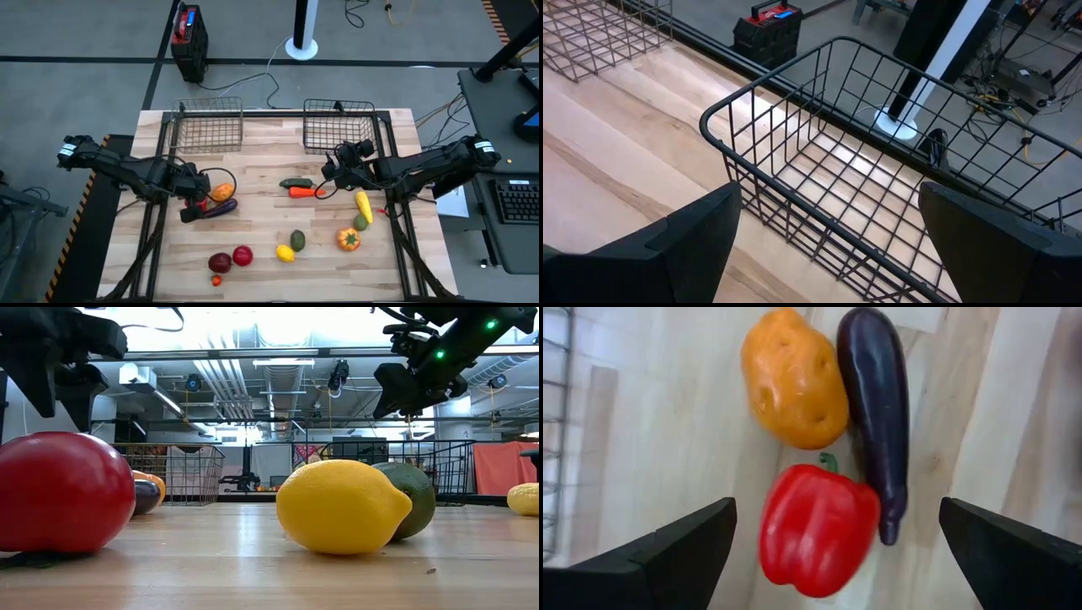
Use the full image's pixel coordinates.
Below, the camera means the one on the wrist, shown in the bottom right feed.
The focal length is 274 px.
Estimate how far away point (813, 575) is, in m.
0.146
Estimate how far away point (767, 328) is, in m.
0.163
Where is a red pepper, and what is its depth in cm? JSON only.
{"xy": [817, 529], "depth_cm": 14.6}
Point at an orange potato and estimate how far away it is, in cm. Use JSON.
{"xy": [793, 380], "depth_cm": 16.0}
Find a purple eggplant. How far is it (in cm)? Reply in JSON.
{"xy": [876, 409], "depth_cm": 17.9}
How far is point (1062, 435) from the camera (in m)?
0.213
